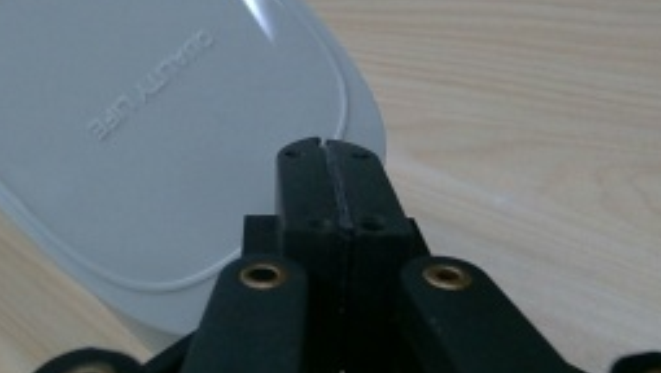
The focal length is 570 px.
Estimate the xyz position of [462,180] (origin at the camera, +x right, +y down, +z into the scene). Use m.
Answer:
(0.057, -0.003, 0.254)

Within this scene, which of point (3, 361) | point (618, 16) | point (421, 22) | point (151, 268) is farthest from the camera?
point (421, 22)

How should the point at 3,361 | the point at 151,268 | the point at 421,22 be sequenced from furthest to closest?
the point at 421,22, the point at 3,361, the point at 151,268

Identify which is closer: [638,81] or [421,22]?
[638,81]

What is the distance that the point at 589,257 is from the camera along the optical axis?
21.8 centimetres

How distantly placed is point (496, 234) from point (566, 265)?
27 millimetres

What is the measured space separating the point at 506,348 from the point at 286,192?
0.040 meters

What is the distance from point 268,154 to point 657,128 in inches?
7.56

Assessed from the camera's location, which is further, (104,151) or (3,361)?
(3,361)

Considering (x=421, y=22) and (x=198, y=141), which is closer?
(x=198, y=141)

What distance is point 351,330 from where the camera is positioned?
3.20 inches

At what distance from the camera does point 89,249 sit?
11.4cm

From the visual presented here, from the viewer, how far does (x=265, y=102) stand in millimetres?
131

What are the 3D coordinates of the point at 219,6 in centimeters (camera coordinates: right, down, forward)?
(-2.7, -4.4, 13.4)

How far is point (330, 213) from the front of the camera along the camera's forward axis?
84mm

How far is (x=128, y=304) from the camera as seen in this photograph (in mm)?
113

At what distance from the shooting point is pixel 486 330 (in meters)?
0.064

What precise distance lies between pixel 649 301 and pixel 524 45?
0.149 m

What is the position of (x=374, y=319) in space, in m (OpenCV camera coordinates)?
(0.006, 0.019, 0.081)

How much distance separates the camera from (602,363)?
194 millimetres

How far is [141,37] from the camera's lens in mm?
129

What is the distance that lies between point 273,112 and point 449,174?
14.3 cm
